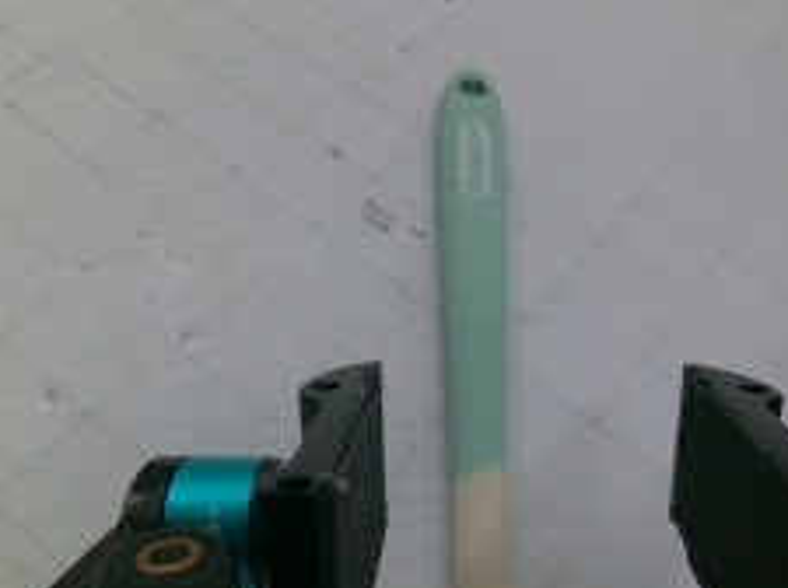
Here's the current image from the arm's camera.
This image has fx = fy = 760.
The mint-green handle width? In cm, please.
1.3 centimetres
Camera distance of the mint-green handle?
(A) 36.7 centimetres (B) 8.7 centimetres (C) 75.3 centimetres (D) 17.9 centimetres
(D)
